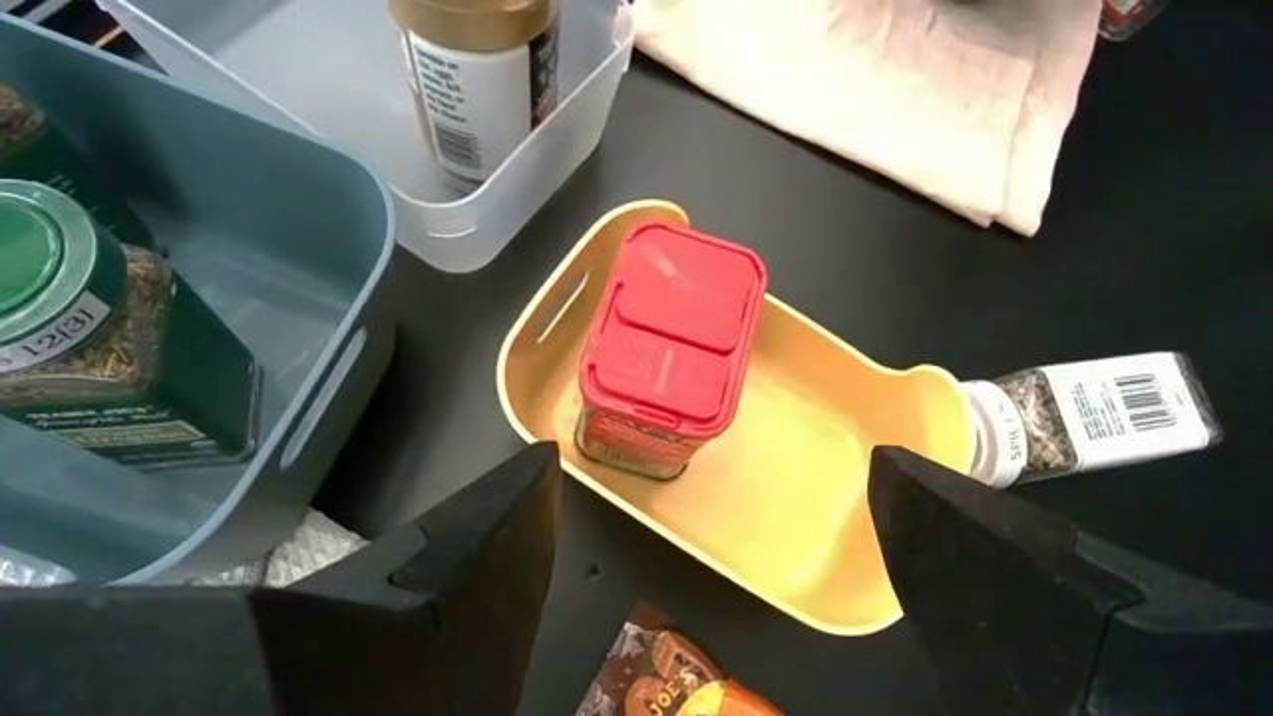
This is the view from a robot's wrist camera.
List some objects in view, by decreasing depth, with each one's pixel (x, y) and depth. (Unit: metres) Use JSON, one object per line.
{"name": "beige cloth", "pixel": [965, 104], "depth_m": 0.352}
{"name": "white plastic bin", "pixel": [337, 70], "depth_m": 0.307}
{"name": "yellow plastic bin", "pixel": [776, 506], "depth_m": 0.263}
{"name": "blue-gray plastic bin", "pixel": [283, 233], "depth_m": 0.252}
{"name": "clear spice bottle", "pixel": [1041, 422], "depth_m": 0.249}
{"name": "bubble wrap", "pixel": [319, 541], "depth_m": 0.226}
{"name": "brown lid jar", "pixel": [484, 72], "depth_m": 0.221}
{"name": "red spice container", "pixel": [663, 368], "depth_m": 0.190}
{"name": "green lid spice jar", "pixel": [104, 347], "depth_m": 0.162}

